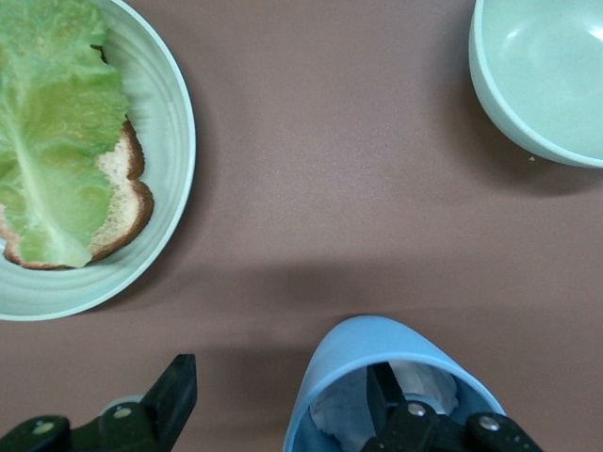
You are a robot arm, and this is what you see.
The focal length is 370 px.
### How far would I have to move to get from point <464, 313> to point <111, 137> in a straight line?
A: 234mm
B: 513mm
A

### Measure point <138, 62> to point <561, 99>, straight line.
A: 120mm
B: 248mm
B

### If I drew a straight line from point <176, 185> to point <178, 137>, how long would it be?
A: 60mm
B: 122mm
C: 30mm
D: 15mm
C

### Check whether the distance from the camera to point <178, 137> is below 400mm.
A: No
B: Yes
B

### What's the camera depth reading for point <404, 165>?
A: 114mm
B: 59mm
C: 429mm
D: 221mm
D

### Distance of point <464, 313> from the lens?
A: 220mm
B: 137mm
A

